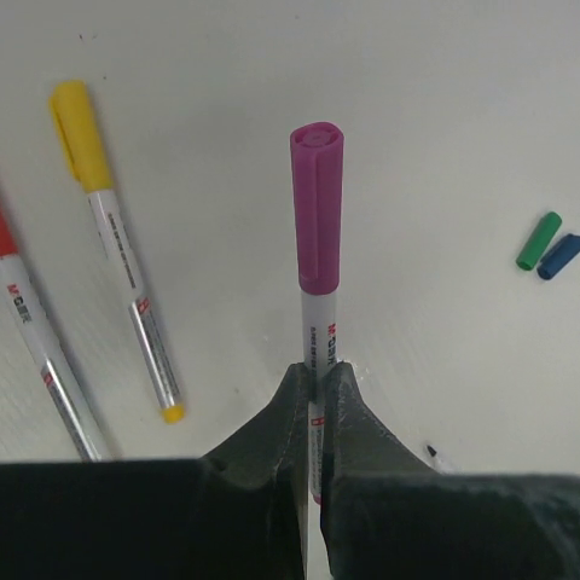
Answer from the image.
Question: Find the depth of the green cap at 540,238.
Answer: About 11.8 in.

Question: How wide should I open the fingers to get around the purple cap at 317,141?
Answer: About 0.4 in.

Question: how long is the thing, the purple cap at 317,141
Answer: About 1.6 in.

Question: What's the straight distance from the purple cap at 317,141 over to the green cap at 540,238?
Answer: About 9.4 in.

Question: camera to the blue cap at 573,244 distance pls
Answer: About 12.4 in.

